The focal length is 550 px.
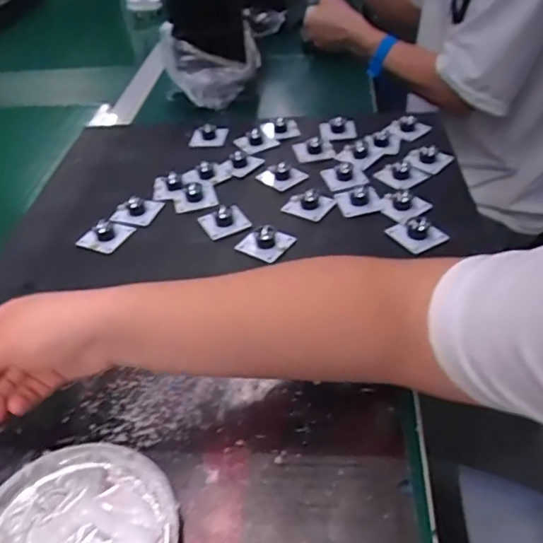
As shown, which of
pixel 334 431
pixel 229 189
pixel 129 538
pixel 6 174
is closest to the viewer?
pixel 129 538

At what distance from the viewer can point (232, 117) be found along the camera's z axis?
0.815 m

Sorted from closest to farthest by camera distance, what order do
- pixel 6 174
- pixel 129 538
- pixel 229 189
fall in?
pixel 129 538, pixel 229 189, pixel 6 174

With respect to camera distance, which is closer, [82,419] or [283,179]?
[82,419]

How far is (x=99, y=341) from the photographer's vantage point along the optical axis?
34.1 cm

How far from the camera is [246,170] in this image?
2.129ft

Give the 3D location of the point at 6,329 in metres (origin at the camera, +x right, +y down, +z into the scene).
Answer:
(-0.163, 0.035, 0.337)

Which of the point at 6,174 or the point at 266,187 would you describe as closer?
the point at 266,187

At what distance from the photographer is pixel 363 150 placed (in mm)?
648

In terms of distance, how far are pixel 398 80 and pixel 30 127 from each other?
1.895 ft

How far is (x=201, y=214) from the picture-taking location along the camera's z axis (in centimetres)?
58.6

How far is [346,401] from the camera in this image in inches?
16.00

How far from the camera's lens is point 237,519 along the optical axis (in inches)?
13.60

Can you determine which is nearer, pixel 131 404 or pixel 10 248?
pixel 131 404

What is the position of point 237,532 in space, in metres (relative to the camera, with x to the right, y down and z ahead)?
(-0.021, 0.161, 0.339)

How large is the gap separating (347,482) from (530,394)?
138mm

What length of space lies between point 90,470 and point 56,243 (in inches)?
11.29

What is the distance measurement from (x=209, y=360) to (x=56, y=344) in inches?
3.72

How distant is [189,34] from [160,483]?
0.613 m

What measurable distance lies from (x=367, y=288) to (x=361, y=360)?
4.8 cm

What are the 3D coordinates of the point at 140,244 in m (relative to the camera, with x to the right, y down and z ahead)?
(-0.133, -0.028, 0.557)

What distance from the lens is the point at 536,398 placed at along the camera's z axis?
273mm

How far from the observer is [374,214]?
1.856 ft
